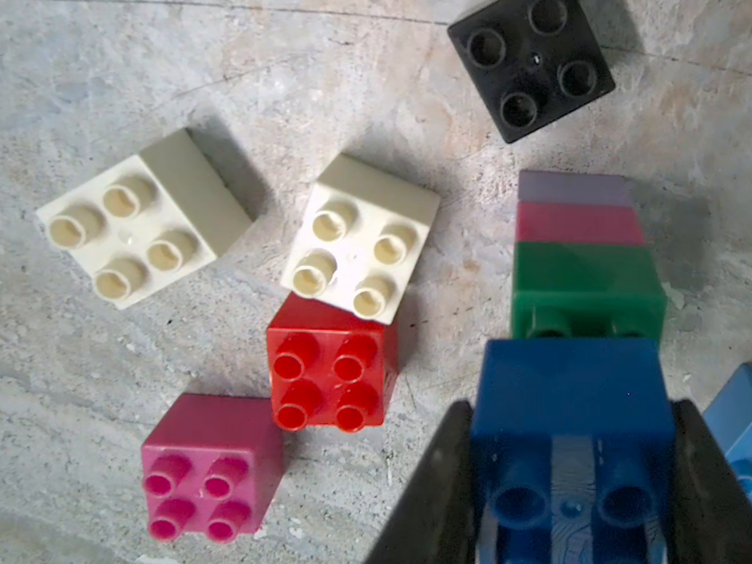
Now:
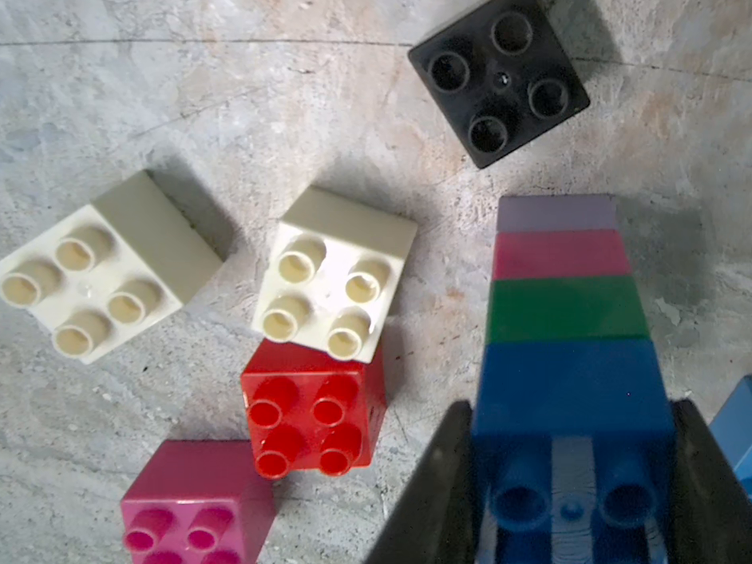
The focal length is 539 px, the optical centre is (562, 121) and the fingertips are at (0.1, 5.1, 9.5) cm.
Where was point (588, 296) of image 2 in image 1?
[602, 273]
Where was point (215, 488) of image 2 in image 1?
[232, 439]
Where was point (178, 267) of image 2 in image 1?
[211, 223]
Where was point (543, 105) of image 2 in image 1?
[572, 85]
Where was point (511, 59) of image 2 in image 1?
[545, 40]
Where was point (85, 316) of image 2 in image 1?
[124, 262]
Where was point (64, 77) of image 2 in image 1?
[116, 35]
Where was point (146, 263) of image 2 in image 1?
[185, 214]
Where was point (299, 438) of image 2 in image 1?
[318, 394]
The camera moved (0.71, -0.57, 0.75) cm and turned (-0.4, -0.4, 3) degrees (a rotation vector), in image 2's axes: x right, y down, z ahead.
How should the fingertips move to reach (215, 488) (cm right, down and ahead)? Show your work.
Match in image 1: (232, 439)
Lens distortion: small
Without the rotation = (232, 439) rotated by (0.4, 0.4, -3) degrees = (255, 449)
Shift in x = 255 - 215 = 40 px
Pixels from centre = 255 - 562 = -307 px
Depth = (focal length * move right - pixels from centre * move ahead) / shift = (539 * 0.71 - (-307) * 0.75) / 40 = (382.69 - (-230.25)) / 40 = 612.94 / 40 = 15.3 cm
Right of the camera ~ -9.9 cm
Down from the camera ~ 9.7 cm
Offset = (right, down, depth) - fingertips = (-9.9, 9.7, 15.3) - (0.1, 5.1, 9.5) = (-10.0, 4.6, 5.8) cm
Between the fingers? no
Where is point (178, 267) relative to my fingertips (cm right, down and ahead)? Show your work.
Match in image 1: (211, 223)
Lens distortion: small
Without the rotation = (211, 223) rotated by (0.4, 0.4, -3) degrees = (222, 237)
Shift in x = 222 - 178 = 44 px
Pixels from centre = 222 - 562 = -340 px
Depth = (focal length * move right - pixels from centre * move ahead) / shift = (539 * 0.71 - (-340) * 0.75) / 44 = (382.69 - (-255)) / 44 = 637.69 / 44 = 14.5 cm
Right of the camera ~ -10.4 cm
Down from the camera ~ 3.7 cm
Offset = (right, down, depth) - fingertips = (-10.4, 3.7, 14.5) - (0.1, 5.1, 9.5) = (-10.5, -1.4, 5.0) cm
Between the fingers? no
